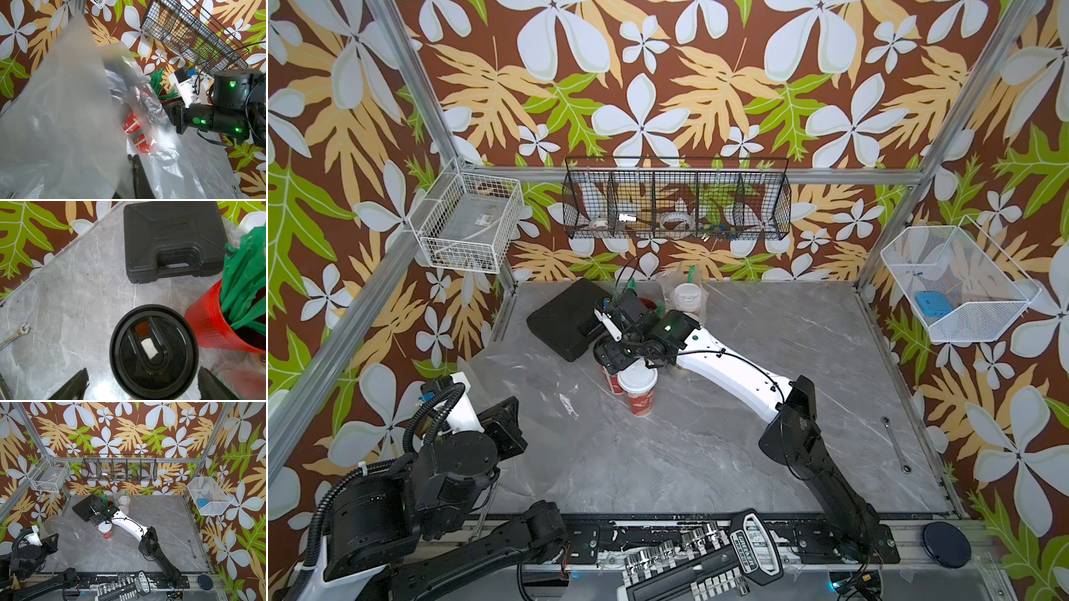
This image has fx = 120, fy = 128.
Query: To aim at the black-lidded cup near 153,349, where should the TCP go, across and up or down (mm)? Leave out the unit. Use signs: + is left and up.
Result: [-12, 6]
Query: how far do I still have to push forward to be even with the black-lidded cup near 153,349
In mm, please. Leave out the unit.
Result: 21
